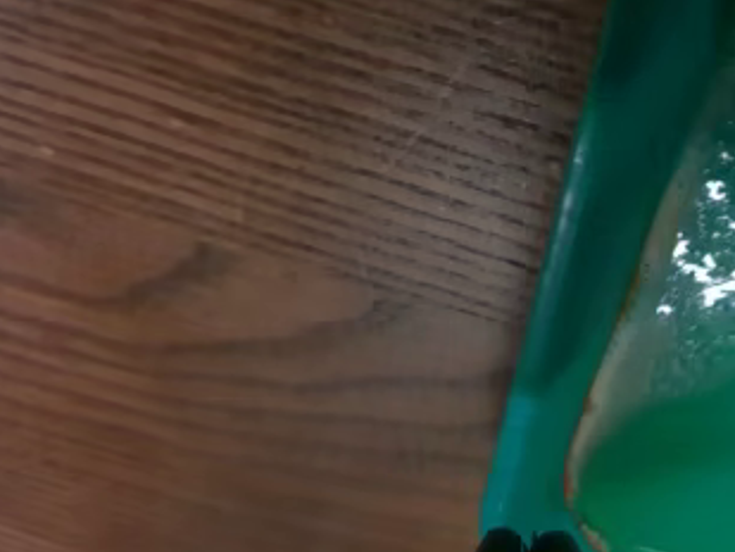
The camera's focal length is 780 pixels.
Q1. From this vantage point, how far off is the wet tray at (583, 272), in mm?
A1. approximately 105 mm

Q2. Is it the case that the spot at (679, 293) lies farther from the camera than the spot at (374, 424)? Reply YES or NO.
A2. NO

Q3. From the wet tray at (583, 272), how far is the spot at (360, 132), in mm?
A3. approximately 36 mm

